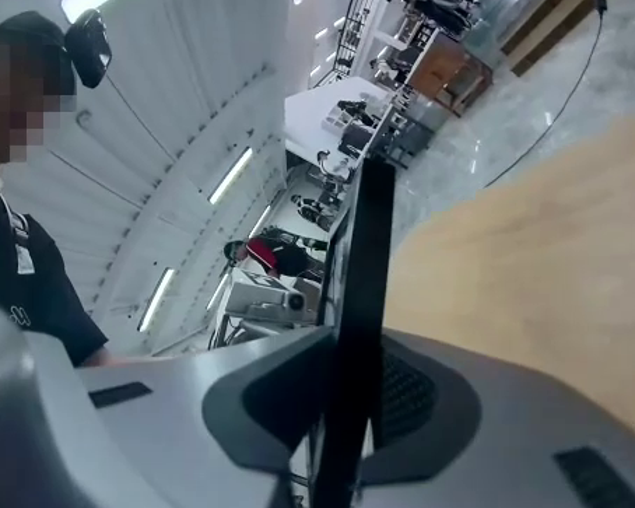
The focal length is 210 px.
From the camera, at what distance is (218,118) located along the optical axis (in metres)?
2.36

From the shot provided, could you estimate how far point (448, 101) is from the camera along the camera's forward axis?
160.4 centimetres

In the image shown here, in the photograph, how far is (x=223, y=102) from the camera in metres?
2.28

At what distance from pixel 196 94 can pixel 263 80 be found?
3.607ft

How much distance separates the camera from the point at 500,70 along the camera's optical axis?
40.50 inches

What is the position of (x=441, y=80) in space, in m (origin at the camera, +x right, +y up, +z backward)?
(1.152, 1.639, -1.378)

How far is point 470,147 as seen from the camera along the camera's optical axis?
1.31 m

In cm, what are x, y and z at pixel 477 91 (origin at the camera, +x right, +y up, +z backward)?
(152.3, 153.9, -130.4)

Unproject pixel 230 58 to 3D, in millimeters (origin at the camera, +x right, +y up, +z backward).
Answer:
(-1127, 2237, -1797)

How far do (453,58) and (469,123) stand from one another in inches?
25.11

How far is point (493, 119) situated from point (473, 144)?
260mm

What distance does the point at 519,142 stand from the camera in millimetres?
780

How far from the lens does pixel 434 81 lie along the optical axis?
142.6cm

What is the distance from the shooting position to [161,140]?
1.87 m

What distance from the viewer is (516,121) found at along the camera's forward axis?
0.81 meters
